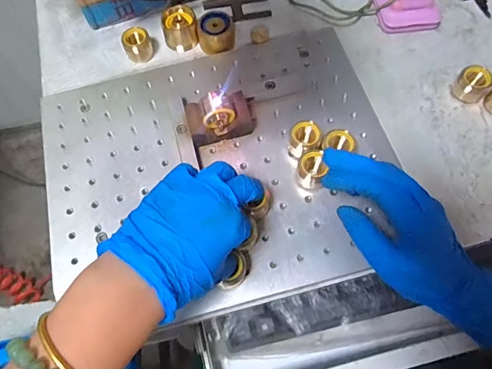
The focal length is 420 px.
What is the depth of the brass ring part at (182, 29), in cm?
48.6
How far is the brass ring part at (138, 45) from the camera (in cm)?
48.0
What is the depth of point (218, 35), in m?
0.467
